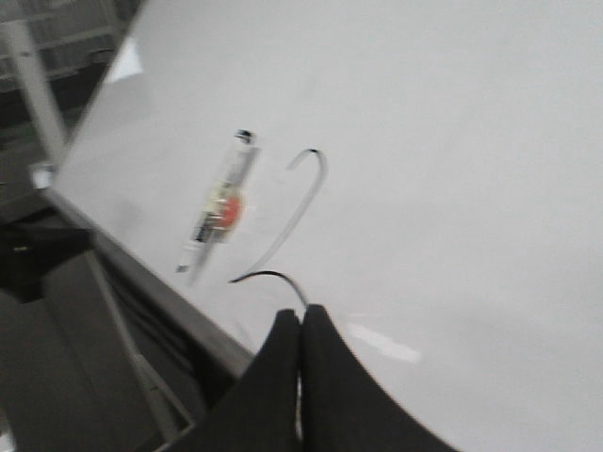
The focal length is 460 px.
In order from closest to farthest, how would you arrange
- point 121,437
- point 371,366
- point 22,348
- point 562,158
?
1. point 562,158
2. point 371,366
3. point 22,348
4. point 121,437

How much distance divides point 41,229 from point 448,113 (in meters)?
0.40

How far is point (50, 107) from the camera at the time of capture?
787 mm

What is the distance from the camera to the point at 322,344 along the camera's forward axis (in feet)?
0.30

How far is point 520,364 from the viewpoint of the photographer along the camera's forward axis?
0.745 feet

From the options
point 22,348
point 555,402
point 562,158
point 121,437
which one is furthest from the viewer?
point 121,437

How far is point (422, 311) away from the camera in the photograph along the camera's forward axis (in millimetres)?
270

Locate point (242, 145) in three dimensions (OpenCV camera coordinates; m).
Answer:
(-0.057, -0.065, 0.423)

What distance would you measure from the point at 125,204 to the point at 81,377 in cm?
68.6

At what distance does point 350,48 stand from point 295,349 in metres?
0.34

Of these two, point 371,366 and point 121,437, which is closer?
point 371,366

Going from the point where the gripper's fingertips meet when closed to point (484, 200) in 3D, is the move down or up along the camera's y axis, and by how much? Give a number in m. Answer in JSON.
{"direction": "up", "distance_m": 0.041}

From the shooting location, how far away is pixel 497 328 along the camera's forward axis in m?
0.24

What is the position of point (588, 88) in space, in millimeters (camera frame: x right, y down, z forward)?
(151, -68, 247)

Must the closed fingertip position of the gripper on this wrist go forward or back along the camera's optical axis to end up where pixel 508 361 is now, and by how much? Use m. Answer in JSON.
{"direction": "forward", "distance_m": 0.114}

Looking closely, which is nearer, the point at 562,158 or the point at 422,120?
the point at 562,158

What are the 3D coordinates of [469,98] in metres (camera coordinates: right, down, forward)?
(0.104, -0.075, 0.295)

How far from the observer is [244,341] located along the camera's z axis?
359mm

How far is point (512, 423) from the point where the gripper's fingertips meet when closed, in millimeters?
158

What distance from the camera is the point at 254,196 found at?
414 mm

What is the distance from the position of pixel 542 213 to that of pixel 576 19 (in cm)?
11.7

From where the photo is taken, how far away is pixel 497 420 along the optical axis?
0.23 m

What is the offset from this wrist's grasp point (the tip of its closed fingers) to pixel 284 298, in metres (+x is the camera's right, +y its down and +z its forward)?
(-0.017, 0.031, 0.231)

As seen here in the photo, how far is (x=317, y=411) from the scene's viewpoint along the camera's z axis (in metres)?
0.07

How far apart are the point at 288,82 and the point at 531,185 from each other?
0.838 feet

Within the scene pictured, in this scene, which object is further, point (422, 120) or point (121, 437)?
point (121, 437)

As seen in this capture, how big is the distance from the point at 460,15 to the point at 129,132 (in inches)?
19.31
